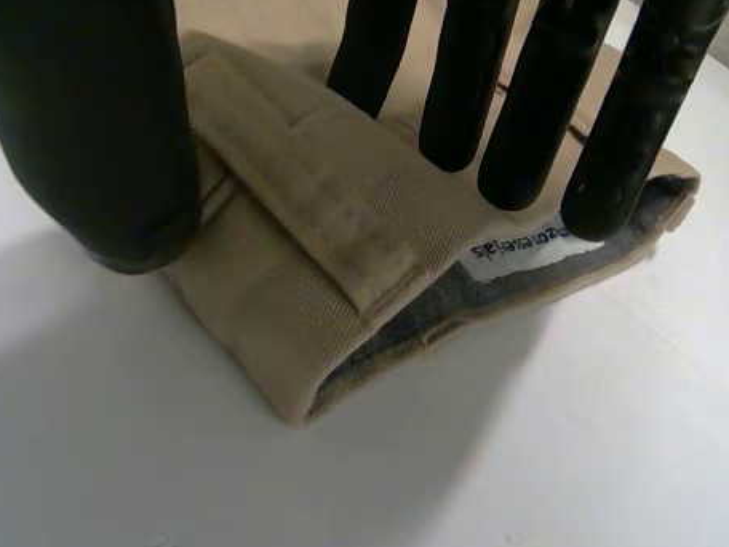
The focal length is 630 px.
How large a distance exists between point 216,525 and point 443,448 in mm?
46

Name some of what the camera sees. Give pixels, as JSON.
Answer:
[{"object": "waistband", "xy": [286, 211]}]

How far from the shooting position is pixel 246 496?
0.330ft

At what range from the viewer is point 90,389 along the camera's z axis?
103 millimetres

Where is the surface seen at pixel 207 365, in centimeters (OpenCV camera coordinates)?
(-2.7, 1.6, 11.3)

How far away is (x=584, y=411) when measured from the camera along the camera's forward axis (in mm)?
148

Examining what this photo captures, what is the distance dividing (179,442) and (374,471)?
3.4 centimetres

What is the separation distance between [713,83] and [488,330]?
46.3 centimetres

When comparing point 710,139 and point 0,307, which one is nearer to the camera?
point 0,307

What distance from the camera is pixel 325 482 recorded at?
0.354 feet

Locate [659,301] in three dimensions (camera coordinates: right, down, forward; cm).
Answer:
(9.6, 0.9, 20.0)

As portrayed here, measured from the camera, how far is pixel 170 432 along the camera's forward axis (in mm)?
103

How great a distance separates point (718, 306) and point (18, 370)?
212 mm

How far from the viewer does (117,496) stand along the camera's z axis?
0.09m

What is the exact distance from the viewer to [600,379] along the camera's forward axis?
0.522 ft

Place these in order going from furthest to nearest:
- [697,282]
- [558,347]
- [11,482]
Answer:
1. [697,282]
2. [558,347]
3. [11,482]

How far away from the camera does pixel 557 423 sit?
0.464 ft
